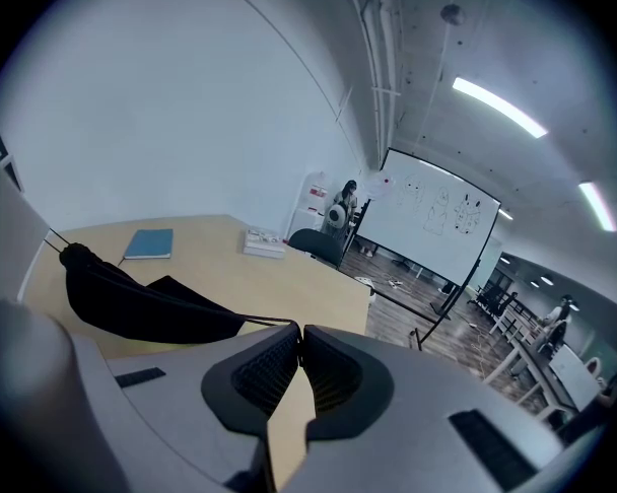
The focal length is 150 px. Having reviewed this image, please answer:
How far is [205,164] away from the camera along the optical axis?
67.1 centimetres

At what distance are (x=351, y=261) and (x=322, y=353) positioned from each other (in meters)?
3.175

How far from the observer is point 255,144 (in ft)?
2.897

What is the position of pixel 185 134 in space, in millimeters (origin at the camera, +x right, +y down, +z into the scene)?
(-569, -528, 498)

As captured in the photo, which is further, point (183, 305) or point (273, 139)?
point (273, 139)

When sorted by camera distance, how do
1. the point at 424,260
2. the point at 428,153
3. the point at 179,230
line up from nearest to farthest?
1. the point at 179,230
2. the point at 424,260
3. the point at 428,153

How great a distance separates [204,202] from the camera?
76.9 centimetres

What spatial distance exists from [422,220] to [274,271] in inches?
50.52

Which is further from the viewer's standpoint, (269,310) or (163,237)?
(163,237)

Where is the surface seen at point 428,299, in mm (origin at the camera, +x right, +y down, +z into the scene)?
(2429, 1059, 2539)

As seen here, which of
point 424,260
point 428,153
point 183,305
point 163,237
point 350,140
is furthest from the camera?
point 428,153

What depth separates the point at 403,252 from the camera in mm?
1220

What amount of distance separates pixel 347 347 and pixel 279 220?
1.567 meters

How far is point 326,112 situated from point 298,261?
5.456ft

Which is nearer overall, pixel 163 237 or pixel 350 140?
pixel 163 237

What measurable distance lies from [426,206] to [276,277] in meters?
1.334

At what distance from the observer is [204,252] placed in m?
0.460

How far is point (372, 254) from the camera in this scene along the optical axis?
401.9cm

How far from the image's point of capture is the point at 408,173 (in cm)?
111.1

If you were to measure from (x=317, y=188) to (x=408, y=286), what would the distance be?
9.104ft

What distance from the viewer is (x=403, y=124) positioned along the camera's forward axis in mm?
2611

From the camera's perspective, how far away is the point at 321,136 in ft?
4.844

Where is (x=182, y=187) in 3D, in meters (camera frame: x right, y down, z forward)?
(-0.638, -0.306, 0.614)
